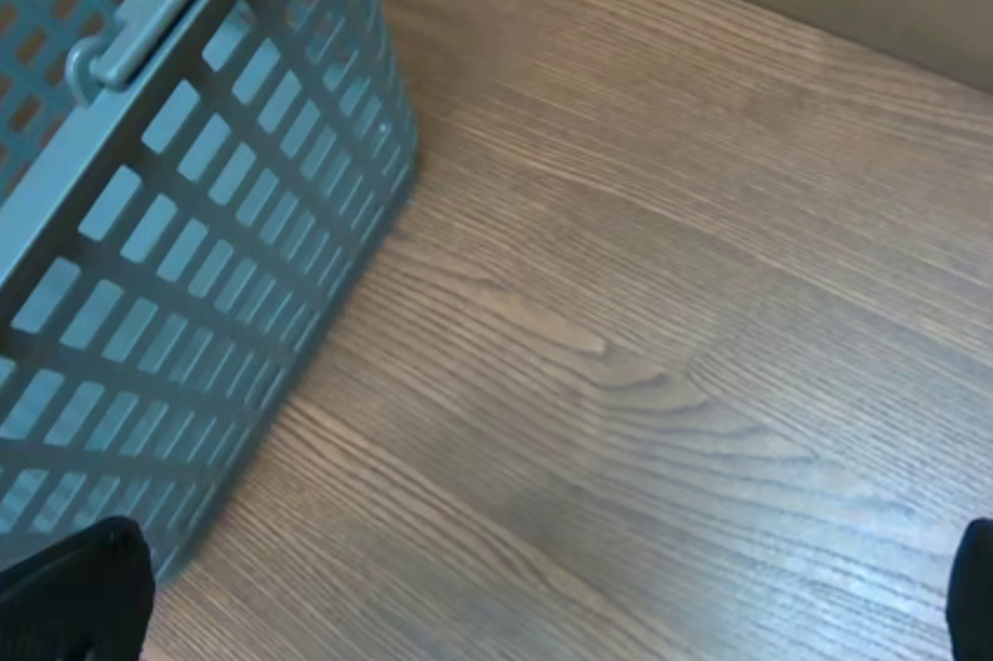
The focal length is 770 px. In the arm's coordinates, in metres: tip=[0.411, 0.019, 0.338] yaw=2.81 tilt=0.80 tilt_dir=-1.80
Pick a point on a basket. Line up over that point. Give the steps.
Basket: at (88, 222)
Going straight down, the gripper lands at: (599, 565)
Gap right in the picture: about -0.160 m
Gap up in the picture: about 0.105 m
Picture right, in the arm's axes = (cos(yaw), sin(yaw)) = (cos(2.81), sin(2.81)) = (-0.946, 0.326)
Picture up, in the arm's axes = (-sin(yaw), cos(yaw)) = (-0.326, -0.946)
Move = gap right * picture right + gap up * picture up = -0.160 * (-0.946, 0.326) + 0.105 * (-0.326, -0.946) = (0.117, -0.151) m
New position = tip + move = (0.411, 0.019) + (0.117, -0.151) = (0.528, -0.132) m
Distance to move = sqrt(0.117^2 + (-0.151)^2) = 0.191 m
Lined up before the move (within 0.02 m)? 0.191 >= 0.02, so no
